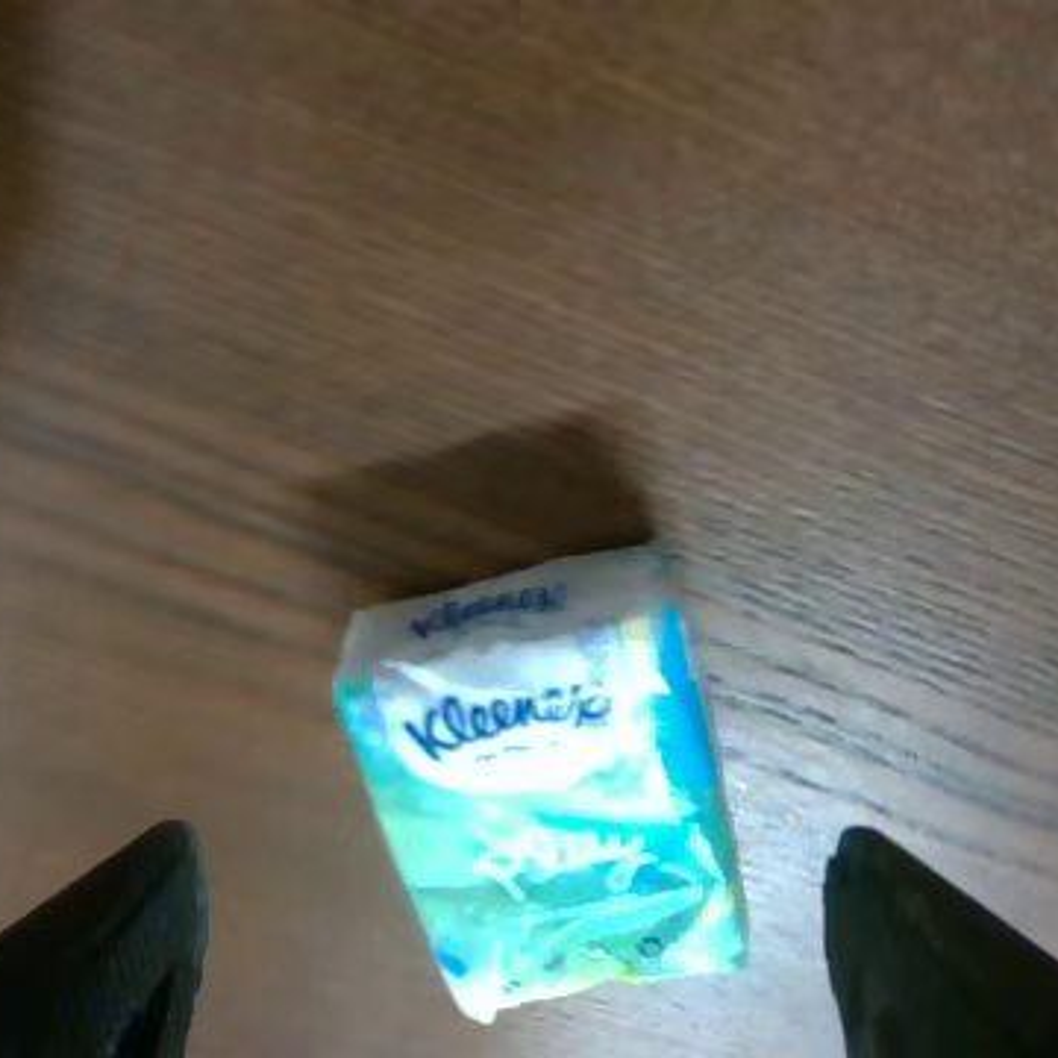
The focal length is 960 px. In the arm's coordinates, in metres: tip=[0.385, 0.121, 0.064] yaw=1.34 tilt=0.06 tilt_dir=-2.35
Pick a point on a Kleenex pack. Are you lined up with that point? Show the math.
Kleenex pack: pixel (515, 680)
Going straight down, the gripper lands at: (527, 677)
Gap right in the picture ≈ -0.002 m
Gap up in the picture ≈ -0.001 m
Picture right, in the arm's axes = (cos(yaw), sin(yaw)) = (cos(1.34), sin(1.34)) = (0.229, 0.973)
Picture up, in the arm's axes = (-sin(yaw), cos(yaw)) = (-0.973, 0.229)
Move = gap right · picture right + gap up · picture up = -0.002 · (0.229, 0.973) + (-0.001) · (-0.973, 0.229) = (0.001, -0.002) m
Goal = tip + move = (0.385, 0.121) + (0.001, -0.002) = (0.386, 0.119) m
Distance to move = √(0.001² + (-0.002)²) = 0.002 m
Lined up (within 0.02 m)? 0.002 < 0.02, so yes
